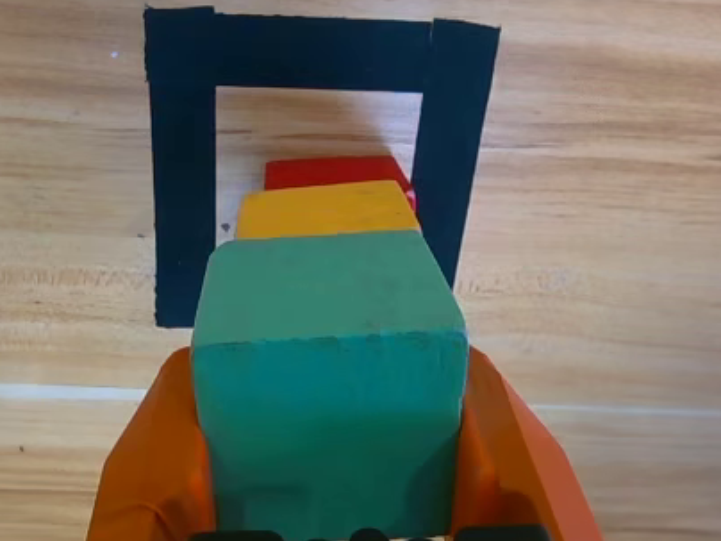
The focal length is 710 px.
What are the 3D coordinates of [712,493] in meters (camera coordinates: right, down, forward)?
(0.144, 0.092, 0.298)

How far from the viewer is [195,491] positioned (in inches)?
3.90

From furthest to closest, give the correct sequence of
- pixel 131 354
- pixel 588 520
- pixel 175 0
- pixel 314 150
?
pixel 131 354, pixel 314 150, pixel 175 0, pixel 588 520

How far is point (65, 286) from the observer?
23.1cm

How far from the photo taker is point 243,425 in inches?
4.33

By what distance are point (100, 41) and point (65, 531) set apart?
0.20 meters

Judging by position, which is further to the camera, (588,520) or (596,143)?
(596,143)

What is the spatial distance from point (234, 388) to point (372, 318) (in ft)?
0.08

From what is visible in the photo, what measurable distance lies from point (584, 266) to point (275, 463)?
0.543ft

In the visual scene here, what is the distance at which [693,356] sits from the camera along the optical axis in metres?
0.27

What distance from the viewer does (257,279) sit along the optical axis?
119 mm

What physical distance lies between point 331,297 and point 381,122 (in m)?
0.12

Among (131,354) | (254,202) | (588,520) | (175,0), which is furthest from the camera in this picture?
(131,354)

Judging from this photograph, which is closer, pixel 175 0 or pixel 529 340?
pixel 175 0

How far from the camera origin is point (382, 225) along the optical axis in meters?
0.15

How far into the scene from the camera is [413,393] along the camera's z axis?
4.36 inches

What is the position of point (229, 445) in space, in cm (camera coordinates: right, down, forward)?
(-2.1, 2.9, 11.1)

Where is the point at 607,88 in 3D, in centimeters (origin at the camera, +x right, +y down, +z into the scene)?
(7.3, -5.4, 22.5)

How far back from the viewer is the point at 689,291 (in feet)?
0.85

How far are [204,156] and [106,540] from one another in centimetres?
15.0

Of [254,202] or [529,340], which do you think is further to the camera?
[529,340]

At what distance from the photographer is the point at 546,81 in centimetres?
22.2

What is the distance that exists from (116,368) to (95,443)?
0.119 ft
